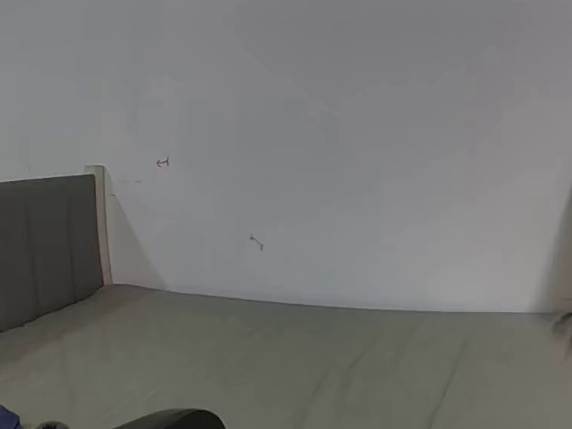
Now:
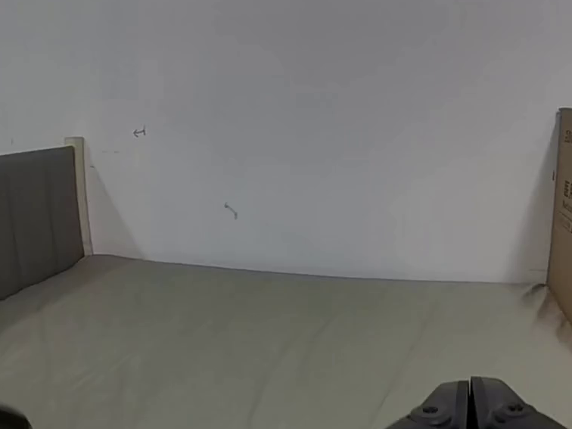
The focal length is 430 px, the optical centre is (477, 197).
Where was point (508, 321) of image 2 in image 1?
[542, 350]
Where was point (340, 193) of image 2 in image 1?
[368, 225]
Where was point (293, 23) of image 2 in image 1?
[319, 55]
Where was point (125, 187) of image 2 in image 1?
[147, 217]
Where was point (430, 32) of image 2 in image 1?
[456, 65]
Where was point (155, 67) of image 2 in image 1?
[179, 97]
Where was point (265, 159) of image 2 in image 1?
[291, 191]
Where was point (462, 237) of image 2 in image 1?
[491, 268]
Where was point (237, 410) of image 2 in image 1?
out of view
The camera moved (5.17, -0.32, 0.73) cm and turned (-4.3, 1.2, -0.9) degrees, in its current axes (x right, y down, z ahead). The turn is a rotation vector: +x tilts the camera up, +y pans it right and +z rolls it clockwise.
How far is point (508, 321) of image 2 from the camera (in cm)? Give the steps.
Match in image 1: (542, 350)
Lens distortion: too large to triangulate
Depth by eye ≈ 95.2 cm
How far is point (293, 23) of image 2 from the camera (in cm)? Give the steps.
Match in image 1: (319, 55)
Lens distortion: too large to triangulate
Depth by eye ≈ 104.8 cm
